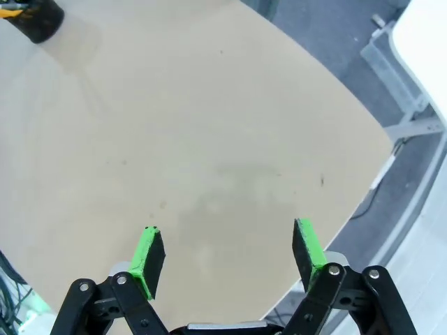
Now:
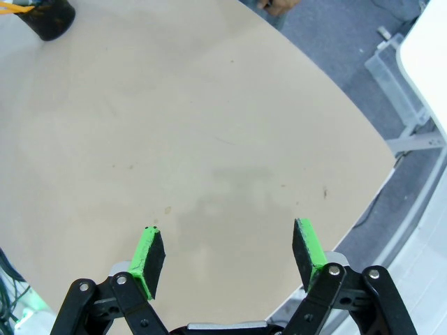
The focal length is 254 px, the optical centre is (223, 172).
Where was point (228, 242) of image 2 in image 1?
[225, 235]
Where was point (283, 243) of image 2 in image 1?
[281, 234]
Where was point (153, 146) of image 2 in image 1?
[146, 141]
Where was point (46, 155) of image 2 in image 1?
[41, 157]
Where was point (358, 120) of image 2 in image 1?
[353, 106]
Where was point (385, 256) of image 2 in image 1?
[389, 245]
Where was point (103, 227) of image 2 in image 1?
[99, 225]
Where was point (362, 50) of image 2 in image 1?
[357, 39]
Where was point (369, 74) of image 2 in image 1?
[365, 62]
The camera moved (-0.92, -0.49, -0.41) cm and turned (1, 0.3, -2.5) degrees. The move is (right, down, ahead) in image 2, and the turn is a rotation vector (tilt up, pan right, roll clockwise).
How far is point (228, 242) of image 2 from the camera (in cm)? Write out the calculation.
Match in image 1: (225, 235)
Lens distortion: small
Without the rotation = (225, 235) rotated by (-1, -0.3, 2.5) degrees = (221, 240)
Disparity in x = 221 − 228 = -7 px, too small to triangulate
Depth ≈ 34.1 cm
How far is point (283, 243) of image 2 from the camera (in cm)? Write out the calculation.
Match in image 1: (281, 234)
Lens distortion: small
Without the rotation = (281, 234) rotated by (-1, -0.3, 2.5) degrees = (277, 241)
Disparity in x = 277 − 283 = -6 px, too small to triangulate
Depth ≈ 34.6 cm
